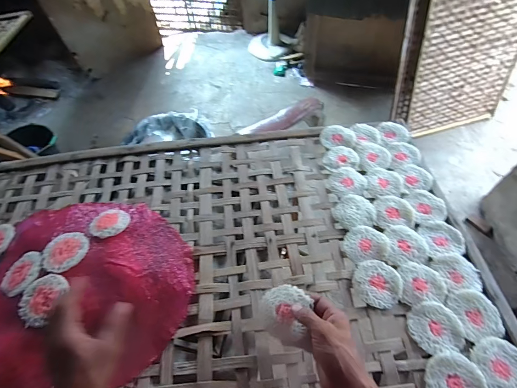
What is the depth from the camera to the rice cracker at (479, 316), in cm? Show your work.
Edges: (449, 293), (504, 335)
Physical size across the line of sight ~ 11.0 cm
Size in the image = sqrt((504 - 449)**2 + (335 - 293)**2) = 69 px
Focal length ~ 300 px
Depth = focal length * physical size / size in the image = 300 * 11.0 / 69 = 47.8 cm
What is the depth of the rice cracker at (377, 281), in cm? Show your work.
Edges: (352, 284), (402, 284)
Physical size across the line of sight ~ 8.4 cm
Size in the image = 402 - 352 = 50 px
Depth = focal length * physical size / size in the image = 300 * 8.4 / 50 = 50.4 cm
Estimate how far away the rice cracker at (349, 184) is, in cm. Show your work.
Edges: (326, 182), (367, 182)
Physical size across the line of sight ~ 8.6 cm
Size in the image = 367 - 326 = 41 px
Depth = focal length * physical size / size in the image = 300 * 8.6 / 41 = 62.9 cm
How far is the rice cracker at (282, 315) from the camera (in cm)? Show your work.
Edges: (287, 284), (287, 341)
Physical size across the line of sight ~ 8.4 cm
Size in the image = 341 - 284 = 57 px
Depth = focal length * physical size / size in the image = 300 * 8.4 / 57 = 44.2 cm
